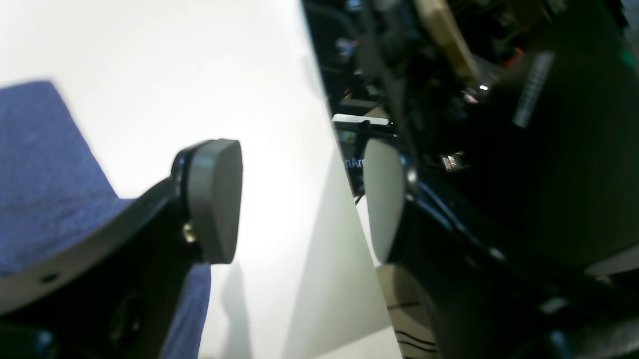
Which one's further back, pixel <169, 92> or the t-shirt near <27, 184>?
pixel <169, 92>
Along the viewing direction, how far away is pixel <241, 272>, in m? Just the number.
0.284
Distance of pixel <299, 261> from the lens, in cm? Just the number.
32.4
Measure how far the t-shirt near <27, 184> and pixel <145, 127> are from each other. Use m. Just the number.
0.092
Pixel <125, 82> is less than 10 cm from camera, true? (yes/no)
No
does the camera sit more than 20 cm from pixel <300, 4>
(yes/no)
Yes
